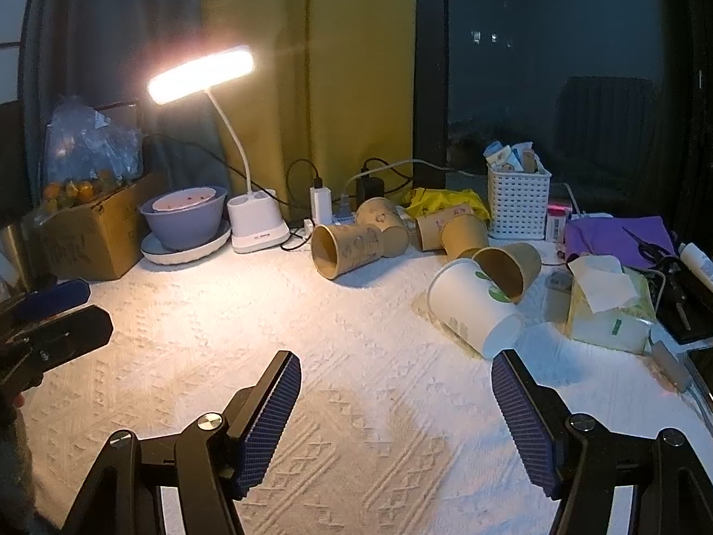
Is the 3.1 cm opening of the gripper wide enough for the brown cup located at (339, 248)?
no
How should the bowl located at (184, 229) be displaced, using the camera's left/right, up/down and forward/back directions, so that it sits where the cardboard box located at (111, 221) is?
left 11.5 cm, up 1.2 cm and back 7.1 cm
Taking the bowl located at (184, 229) as the reference point, is the brown cup to the right or to the left in the picture?
right
